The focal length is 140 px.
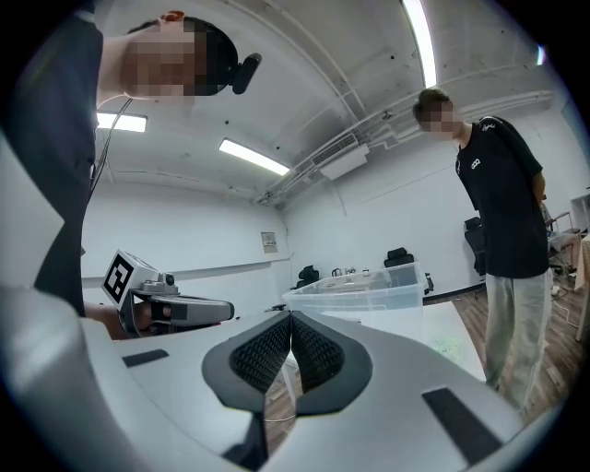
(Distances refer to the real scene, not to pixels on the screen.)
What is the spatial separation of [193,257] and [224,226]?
87.8 centimetres

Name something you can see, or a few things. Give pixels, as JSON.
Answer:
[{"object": "basket", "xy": [359, 291]}]

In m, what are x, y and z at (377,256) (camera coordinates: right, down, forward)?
(1.629, 0.328, 2.464)

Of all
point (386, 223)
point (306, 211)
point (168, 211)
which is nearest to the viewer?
point (168, 211)

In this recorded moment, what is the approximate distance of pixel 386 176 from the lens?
2332mm

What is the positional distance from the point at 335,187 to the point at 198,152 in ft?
9.365

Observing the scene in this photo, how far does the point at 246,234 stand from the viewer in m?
2.993

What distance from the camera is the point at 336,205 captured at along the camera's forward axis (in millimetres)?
3054

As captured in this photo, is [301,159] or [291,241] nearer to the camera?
[301,159]

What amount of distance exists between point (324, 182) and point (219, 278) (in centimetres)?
313.3

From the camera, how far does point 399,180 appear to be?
7.122 ft

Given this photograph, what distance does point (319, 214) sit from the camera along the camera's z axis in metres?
3.343

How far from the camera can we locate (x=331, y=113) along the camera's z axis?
184.4 cm

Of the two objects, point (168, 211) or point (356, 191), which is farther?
point (356, 191)

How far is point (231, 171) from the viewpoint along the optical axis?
8.326 ft

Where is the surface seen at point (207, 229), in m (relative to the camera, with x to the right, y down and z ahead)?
(-1.597, -0.201, 2.355)

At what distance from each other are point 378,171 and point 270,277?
3312 millimetres

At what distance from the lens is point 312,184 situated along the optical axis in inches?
130.99
